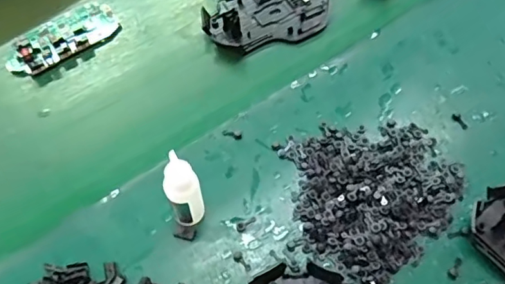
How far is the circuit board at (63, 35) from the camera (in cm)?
42.6
